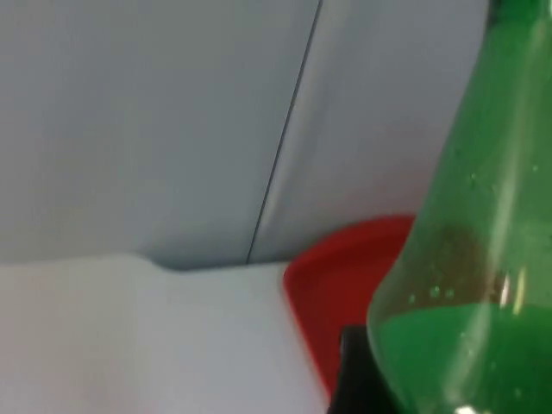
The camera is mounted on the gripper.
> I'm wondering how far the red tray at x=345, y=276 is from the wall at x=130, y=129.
28.9 cm
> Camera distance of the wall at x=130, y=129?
40.2 cm
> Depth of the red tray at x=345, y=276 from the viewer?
58.1 cm
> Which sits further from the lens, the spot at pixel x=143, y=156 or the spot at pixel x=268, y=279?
the spot at pixel x=268, y=279
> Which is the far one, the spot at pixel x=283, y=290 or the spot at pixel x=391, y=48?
the spot at pixel x=283, y=290
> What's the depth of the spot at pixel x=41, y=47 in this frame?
32.6 cm
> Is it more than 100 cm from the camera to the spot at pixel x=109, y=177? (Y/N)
N
